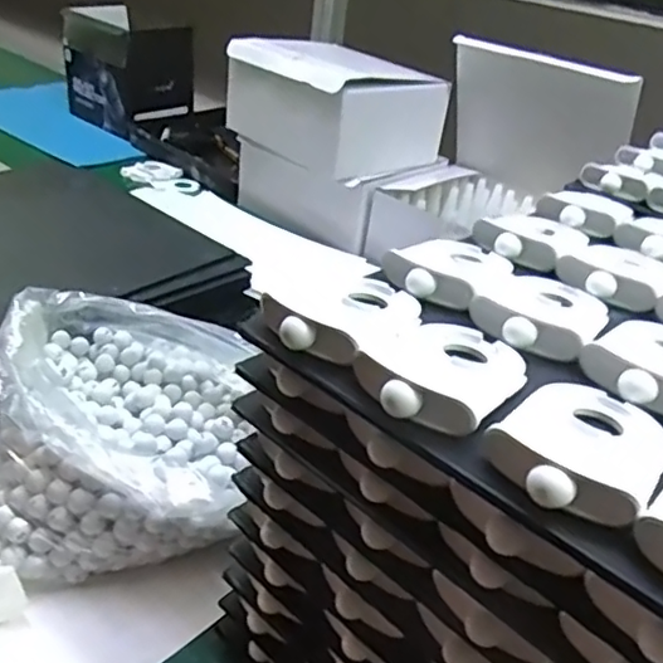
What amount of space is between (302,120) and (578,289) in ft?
1.951

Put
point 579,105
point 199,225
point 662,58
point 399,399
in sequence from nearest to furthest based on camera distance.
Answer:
point 399,399, point 579,105, point 199,225, point 662,58

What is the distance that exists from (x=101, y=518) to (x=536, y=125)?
669 mm

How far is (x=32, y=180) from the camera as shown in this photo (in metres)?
0.895

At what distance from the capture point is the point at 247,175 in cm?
104.6

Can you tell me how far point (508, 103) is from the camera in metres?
0.875

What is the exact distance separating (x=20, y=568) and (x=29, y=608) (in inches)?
1.03

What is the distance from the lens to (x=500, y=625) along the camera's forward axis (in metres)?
0.289

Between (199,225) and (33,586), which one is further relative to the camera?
(199,225)

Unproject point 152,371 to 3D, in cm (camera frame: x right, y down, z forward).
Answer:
(-15.1, 3.4, 59.2)

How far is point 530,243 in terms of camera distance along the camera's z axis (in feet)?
1.394

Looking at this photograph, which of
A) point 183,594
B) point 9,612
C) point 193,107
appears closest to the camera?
point 9,612

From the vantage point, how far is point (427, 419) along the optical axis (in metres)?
0.281

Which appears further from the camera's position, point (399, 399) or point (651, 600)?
point (399, 399)

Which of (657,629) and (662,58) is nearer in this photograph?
(657,629)

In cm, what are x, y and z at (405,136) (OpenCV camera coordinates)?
(9.6, -25.2, 91.5)

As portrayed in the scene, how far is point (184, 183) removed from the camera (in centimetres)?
111.5

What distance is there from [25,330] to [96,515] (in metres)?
0.166

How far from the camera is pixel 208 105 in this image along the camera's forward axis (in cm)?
134.9

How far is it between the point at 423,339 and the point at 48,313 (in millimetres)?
377

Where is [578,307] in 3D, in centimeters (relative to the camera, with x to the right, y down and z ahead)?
(13.0, -1.3, 37.5)

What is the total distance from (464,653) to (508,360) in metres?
0.130

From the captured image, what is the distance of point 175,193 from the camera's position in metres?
1.096
